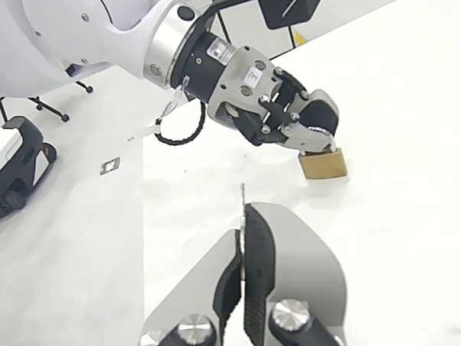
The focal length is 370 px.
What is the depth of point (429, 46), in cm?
46.9
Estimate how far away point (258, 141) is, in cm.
33.9
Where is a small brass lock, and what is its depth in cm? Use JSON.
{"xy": [320, 166], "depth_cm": 37.8}
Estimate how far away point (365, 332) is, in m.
0.27
